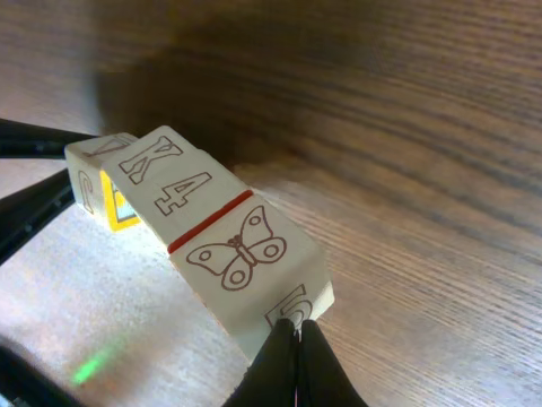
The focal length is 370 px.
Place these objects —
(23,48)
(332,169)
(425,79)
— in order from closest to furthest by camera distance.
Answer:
(425,79) → (332,169) → (23,48)

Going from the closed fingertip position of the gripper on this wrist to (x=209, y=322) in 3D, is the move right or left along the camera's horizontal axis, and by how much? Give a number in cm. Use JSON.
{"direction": "left", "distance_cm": 3.9}

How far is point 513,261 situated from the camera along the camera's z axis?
0.365 feet

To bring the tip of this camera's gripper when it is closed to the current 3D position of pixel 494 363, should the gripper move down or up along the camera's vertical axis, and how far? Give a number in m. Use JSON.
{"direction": "down", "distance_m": 0.024}

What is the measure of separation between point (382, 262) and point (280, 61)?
0.082 metres

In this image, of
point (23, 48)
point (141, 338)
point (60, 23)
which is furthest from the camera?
point (141, 338)

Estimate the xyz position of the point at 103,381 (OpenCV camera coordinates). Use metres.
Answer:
(-0.135, 0.144, 0.303)

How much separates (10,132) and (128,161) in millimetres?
54

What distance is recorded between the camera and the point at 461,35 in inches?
3.82

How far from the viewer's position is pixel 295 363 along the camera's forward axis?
7.7 centimetres

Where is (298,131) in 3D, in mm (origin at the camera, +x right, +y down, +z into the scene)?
(10, -26, 133)

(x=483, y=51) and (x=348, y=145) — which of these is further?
(x=348, y=145)

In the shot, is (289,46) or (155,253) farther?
(155,253)

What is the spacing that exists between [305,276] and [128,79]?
0.410 ft

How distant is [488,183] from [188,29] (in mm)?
120

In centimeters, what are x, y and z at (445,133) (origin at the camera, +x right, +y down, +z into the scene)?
(5.3, -2.1, 10.8)

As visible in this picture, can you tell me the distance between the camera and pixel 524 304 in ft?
0.375

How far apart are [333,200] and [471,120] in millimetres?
53

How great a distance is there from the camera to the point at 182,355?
230mm

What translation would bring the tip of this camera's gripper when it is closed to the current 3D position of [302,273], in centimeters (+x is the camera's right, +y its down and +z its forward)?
(0.2, -1.6, 0.0)

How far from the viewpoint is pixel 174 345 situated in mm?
230

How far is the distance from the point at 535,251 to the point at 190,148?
11.8cm

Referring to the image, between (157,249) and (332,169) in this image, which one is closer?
(332,169)

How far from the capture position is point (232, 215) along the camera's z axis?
107mm

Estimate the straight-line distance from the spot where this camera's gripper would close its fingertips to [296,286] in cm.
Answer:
1.3

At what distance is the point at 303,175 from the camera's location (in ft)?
0.455

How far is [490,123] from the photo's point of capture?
0.101 m
